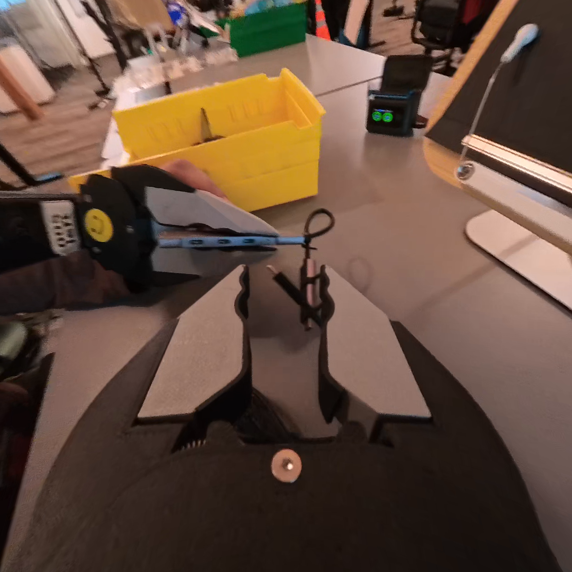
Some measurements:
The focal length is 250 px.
Q1. Which is nearest the camera out of the surface at (x=271, y=557) and the surface at (x=460, y=37)?
A1. the surface at (x=271, y=557)

Q2. Which is nearest the camera out of the surface at (x=281, y=77) and the surface at (x=336, y=98)?
A2. the surface at (x=281, y=77)

Q3. Which is nearest the camera out of the surface at (x=497, y=420) and the surface at (x=425, y=317)?
A3. the surface at (x=497, y=420)

Q4. How far are the surface at (x=425, y=317) and the surface at (x=271, y=557) from each other? Answer in cm.
A4. about 22.8 cm

